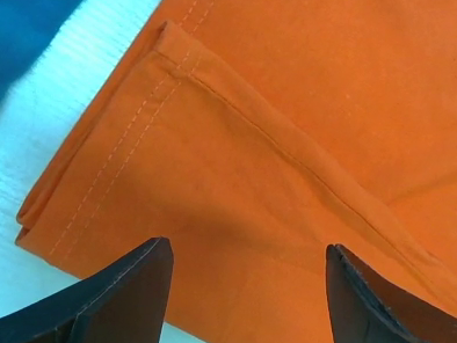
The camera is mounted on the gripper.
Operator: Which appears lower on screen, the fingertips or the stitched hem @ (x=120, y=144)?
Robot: the fingertips
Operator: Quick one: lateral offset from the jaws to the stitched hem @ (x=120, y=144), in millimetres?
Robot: left: 51 mm
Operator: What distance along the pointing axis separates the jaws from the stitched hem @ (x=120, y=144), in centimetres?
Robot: approximately 4.8 cm
